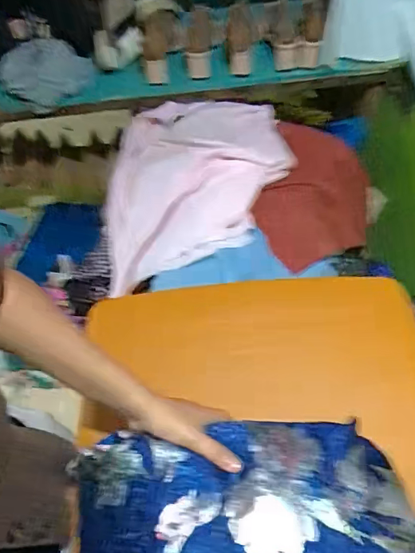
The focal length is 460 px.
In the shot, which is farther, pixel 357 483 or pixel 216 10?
pixel 216 10

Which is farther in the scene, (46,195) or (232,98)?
(46,195)

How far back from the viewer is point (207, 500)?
0.418m

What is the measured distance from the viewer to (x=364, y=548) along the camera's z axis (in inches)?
15.48

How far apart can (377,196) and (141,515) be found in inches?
40.06

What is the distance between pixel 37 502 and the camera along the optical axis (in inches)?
13.67

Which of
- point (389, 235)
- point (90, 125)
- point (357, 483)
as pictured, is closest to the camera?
point (357, 483)

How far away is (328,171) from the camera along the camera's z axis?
1.201m

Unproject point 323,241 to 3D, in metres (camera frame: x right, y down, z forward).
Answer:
(0.275, -0.083, 1.089)

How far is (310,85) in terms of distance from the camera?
1.144 metres

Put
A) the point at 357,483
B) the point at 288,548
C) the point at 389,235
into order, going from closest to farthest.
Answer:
the point at 288,548, the point at 357,483, the point at 389,235

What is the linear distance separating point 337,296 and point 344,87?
721 millimetres

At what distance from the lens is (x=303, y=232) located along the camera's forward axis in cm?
107.8

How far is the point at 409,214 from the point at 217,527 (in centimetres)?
95.1

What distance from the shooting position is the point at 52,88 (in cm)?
111.1

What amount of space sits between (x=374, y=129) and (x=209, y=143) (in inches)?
17.06

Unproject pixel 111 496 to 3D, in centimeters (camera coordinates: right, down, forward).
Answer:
(-9.1, 20.9, 43.4)

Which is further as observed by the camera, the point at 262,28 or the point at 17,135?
the point at 17,135

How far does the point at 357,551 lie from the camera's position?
0.391 m

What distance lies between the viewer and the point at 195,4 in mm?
1181

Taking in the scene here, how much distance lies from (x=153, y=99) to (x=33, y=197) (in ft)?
2.341

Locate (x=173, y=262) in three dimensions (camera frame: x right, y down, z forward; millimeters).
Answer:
(-67, -27, 910)

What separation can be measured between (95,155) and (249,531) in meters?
1.353
